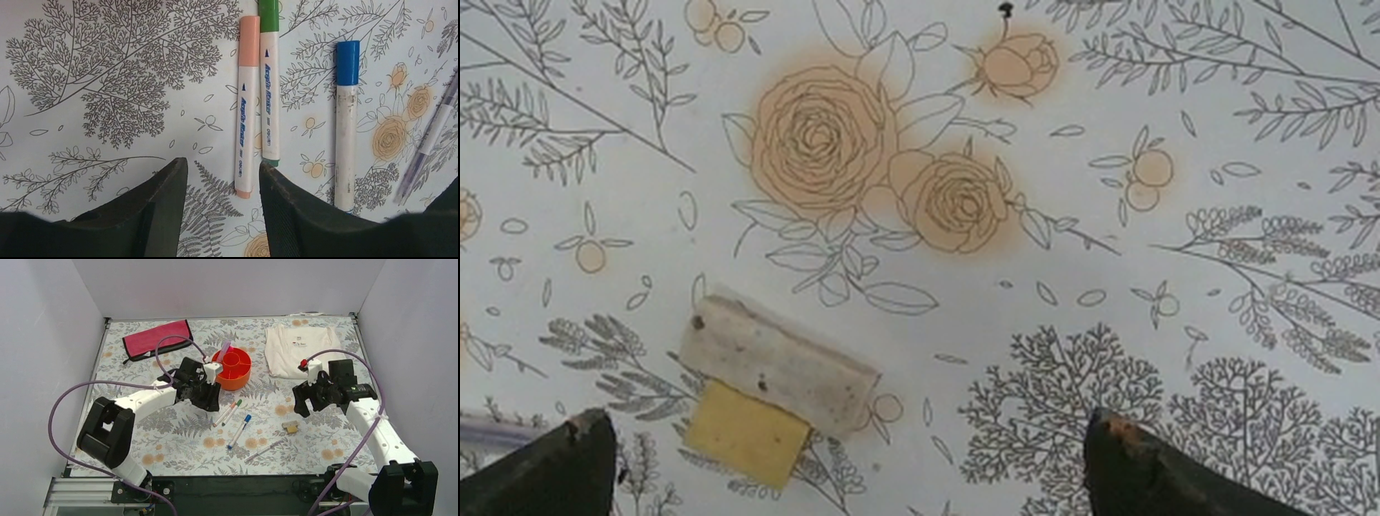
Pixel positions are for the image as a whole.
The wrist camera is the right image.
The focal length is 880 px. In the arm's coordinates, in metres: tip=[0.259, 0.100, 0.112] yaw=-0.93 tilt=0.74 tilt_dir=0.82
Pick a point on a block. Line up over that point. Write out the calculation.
Block: pixel (776, 386)
Where the gripper would land: (908, 332)
Gap right in the picture ≈ -0.036 m
Gap up in the picture ≈ -0.014 m
Picture right, in the arm's axes = (cos(yaw), sin(yaw)) = (cos(-0.93), sin(-0.93)) = (0.598, -0.802)
Picture up, in the arm's axes = (-sin(yaw), cos(yaw)) = (0.802, 0.598)
Move = gap right × picture right + gap up × picture up = -0.036 × (0.598, -0.802) + (-0.014) × (0.802, 0.598) = (-0.033, 0.020) m
Goal = tip + move = (0.259, 0.100) + (-0.033, 0.020) = (0.226, 0.120) m
Distance to move = √((-0.033)² + 0.020²) = 0.039 m
Lined up already (within 0.02 m)? 0.039 ≥ 0.02, so no
